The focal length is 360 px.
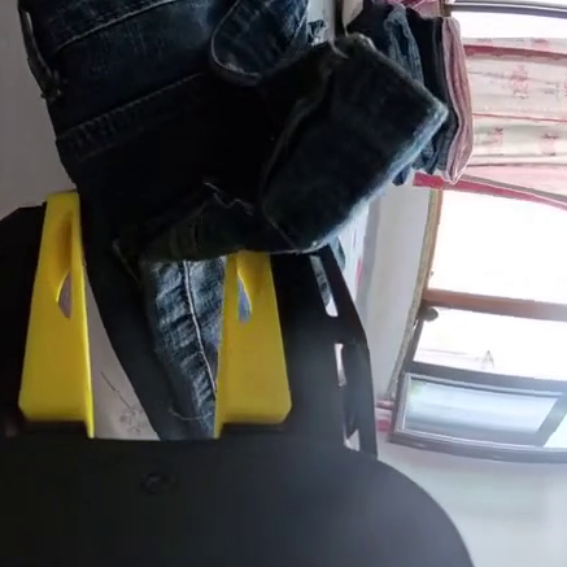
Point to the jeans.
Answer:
(162, 53)

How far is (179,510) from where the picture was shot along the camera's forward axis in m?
0.050

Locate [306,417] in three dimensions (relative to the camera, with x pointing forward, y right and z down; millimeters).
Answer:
(74, 6, 27)

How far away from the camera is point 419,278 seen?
2307mm

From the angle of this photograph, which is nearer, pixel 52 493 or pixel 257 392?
pixel 52 493

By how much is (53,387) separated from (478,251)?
2578 mm

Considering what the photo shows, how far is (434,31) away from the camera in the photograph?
0.617 meters

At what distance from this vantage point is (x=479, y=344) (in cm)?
249.4

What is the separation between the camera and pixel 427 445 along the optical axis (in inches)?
96.40

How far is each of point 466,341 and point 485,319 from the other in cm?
20.3

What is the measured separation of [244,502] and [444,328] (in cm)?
274.3

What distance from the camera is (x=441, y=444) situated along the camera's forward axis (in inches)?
94.67

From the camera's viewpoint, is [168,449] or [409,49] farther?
[409,49]

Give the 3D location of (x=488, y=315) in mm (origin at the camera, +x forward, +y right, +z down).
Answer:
(2399, 1402, 277)

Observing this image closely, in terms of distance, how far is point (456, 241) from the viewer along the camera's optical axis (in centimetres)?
229.7

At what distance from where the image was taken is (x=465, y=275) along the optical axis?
2.362m

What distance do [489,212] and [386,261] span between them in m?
0.734
